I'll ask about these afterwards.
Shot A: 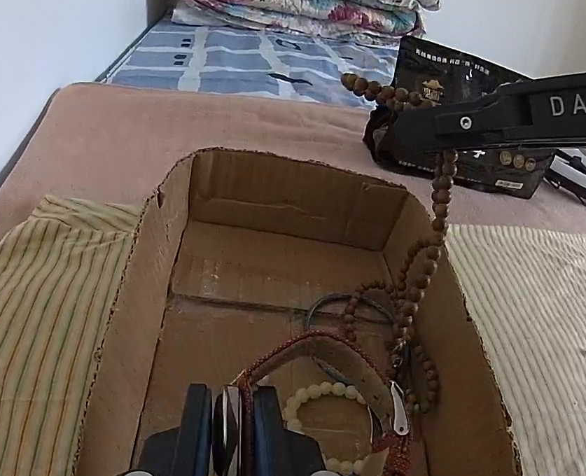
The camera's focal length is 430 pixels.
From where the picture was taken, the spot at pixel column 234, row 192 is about 0.308 m away.
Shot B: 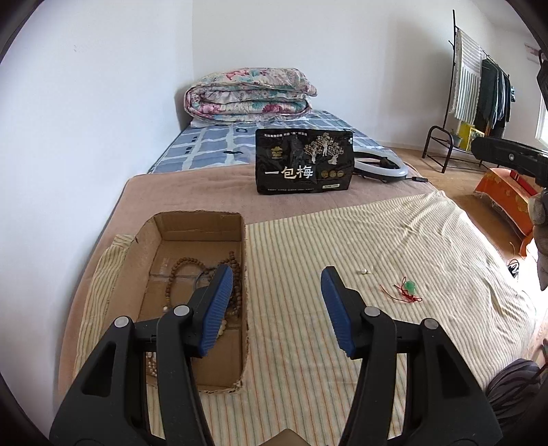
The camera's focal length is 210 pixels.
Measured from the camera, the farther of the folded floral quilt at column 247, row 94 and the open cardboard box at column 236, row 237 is the folded floral quilt.
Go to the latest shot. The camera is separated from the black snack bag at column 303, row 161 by 0.470 m.
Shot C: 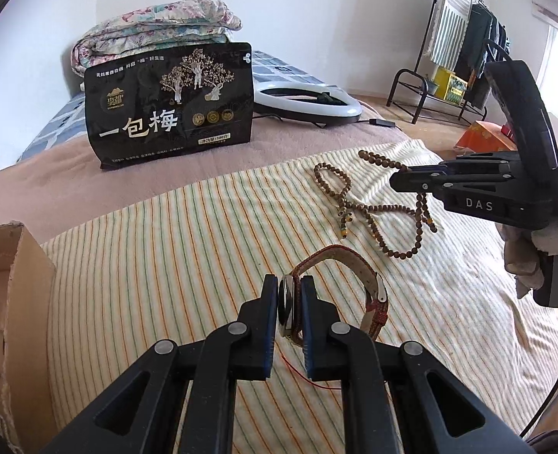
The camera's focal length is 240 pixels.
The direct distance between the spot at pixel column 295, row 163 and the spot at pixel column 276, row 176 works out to 0.040 m.
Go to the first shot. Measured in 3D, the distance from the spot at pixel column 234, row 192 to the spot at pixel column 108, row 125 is 0.225 m.
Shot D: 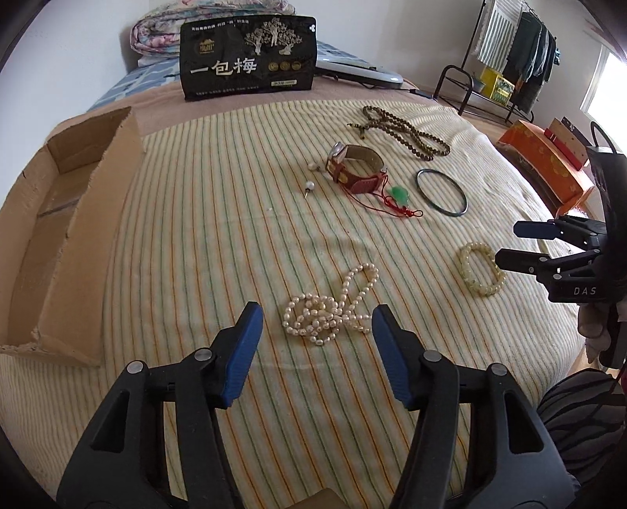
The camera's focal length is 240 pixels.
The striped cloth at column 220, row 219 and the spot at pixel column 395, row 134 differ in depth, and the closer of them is the striped cloth at column 220, row 219.
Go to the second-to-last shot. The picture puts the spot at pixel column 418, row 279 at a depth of 0.202 m.
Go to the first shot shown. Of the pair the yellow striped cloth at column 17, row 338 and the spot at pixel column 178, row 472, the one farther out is the yellow striped cloth at column 17, row 338.
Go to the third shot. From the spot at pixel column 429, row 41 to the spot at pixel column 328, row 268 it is 1.990 m.
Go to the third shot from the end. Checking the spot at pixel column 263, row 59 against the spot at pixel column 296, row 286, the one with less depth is the spot at pixel column 296, row 286.
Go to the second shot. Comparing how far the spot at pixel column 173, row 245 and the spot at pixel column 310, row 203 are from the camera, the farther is the spot at pixel column 310, row 203.
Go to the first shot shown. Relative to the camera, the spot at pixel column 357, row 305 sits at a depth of 0.282 m.
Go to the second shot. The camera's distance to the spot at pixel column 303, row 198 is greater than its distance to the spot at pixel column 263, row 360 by 0.272 m.
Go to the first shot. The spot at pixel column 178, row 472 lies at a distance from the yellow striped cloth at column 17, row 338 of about 0.190 m.
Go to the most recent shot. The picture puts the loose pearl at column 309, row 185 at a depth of 0.205 m.
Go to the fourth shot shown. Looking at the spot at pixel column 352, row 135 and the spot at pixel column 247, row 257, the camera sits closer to the spot at pixel column 247, row 257.
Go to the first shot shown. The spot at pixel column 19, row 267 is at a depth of 0.253 m.
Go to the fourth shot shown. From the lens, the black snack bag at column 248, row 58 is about 0.301 m away.
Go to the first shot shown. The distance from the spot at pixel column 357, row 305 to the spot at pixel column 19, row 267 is 0.233 m.
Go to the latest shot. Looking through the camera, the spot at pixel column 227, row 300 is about 0.144 m away.
